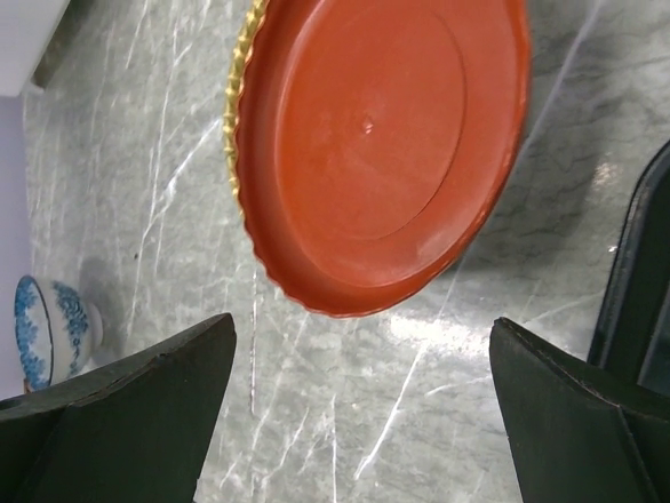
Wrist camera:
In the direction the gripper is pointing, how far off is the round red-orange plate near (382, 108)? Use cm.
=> 10.0
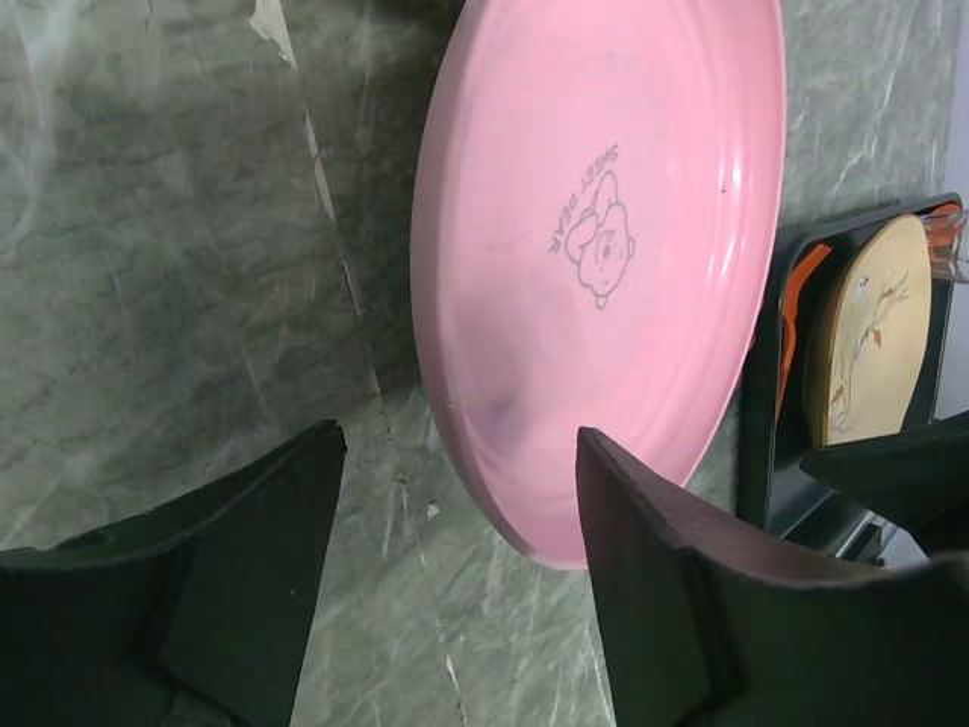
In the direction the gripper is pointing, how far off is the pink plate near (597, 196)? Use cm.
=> 7.6
